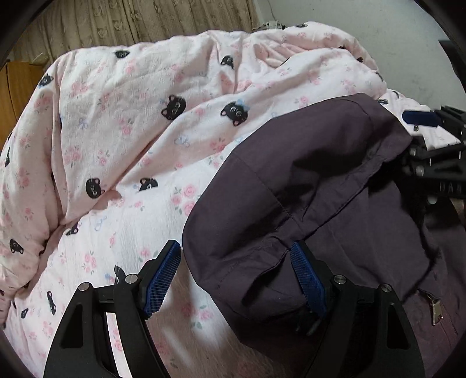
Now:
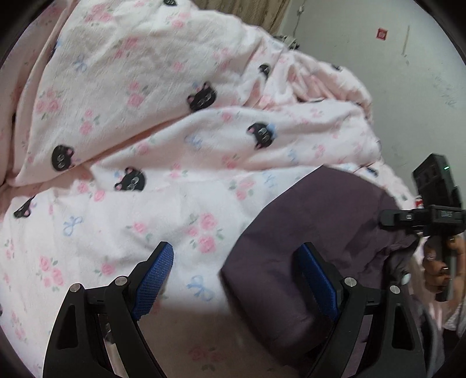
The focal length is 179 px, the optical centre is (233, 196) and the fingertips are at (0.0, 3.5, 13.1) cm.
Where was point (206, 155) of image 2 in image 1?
[196, 147]
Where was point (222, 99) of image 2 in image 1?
[192, 101]
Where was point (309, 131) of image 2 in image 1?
[283, 90]
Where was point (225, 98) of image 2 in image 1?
[195, 99]
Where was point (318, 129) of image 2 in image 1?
[291, 84]
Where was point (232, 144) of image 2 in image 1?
[213, 131]
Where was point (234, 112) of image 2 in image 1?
[204, 106]
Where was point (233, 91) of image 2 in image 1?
[200, 91]
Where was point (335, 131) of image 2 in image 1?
[314, 79]
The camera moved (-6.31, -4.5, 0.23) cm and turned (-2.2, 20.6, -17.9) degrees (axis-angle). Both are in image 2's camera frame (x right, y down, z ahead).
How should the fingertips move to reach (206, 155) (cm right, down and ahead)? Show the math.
Match in image 1: (196, 147)
Lens distortion: small
With the camera's turn undone = (196, 147) rotated by (2.2, -20.6, 17.9) degrees = (142, 111)
Disparity in x = 142 - 206 = -64 px
Pixels from centre = 142 - 233 = -91 px
Depth = (focal length * move right - pixels from centre * move ahead) / disparity = (179 * (-6.31) - (-91) * 0.23) / (-64) = (-1129.49 - (-20.93)) / (-64) = -1108.56 / (-64) = 17.3 cm
Right of the camera ≈ -2.7 cm
Down from the camera ≈ -4.1 cm
From the fingertips = (right, down, depth) - fingertips = (-2.7, -4.1, 17.3) - (0.0, 3.5, 13.1) = (-2.7, -7.6, 4.2) cm
Between the fingers? no
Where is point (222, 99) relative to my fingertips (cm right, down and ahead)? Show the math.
Match in image 1: (192, 101)
Lens distortion: noticeable, but triangulation still works here
With the camera's turn undone = (192, 101) rotated by (2.2, -20.6, 17.9) degrees = (154, 59)
Disparity in x = 154 - 222 = -68 px
Pixels from centre = 154 - 233 = -79 px
Depth = (focal length * move right - pixels from centre * move ahead) / disparity = (179 * (-6.31) - (-79) * 0.23) / (-68) = (-1129.49 - (-18.17)) / (-68) = -1111.32 / (-68) = 16.3 cm
Right of the camera ≈ -1.1 cm
Down from the camera ≈ -9.9 cm
From the fingertips = (right, down, depth) - fingertips = (-1.1, -9.9, 16.3) - (0.0, 3.5, 13.1) = (-1.1, -13.4, 3.2) cm
Between the fingers? no
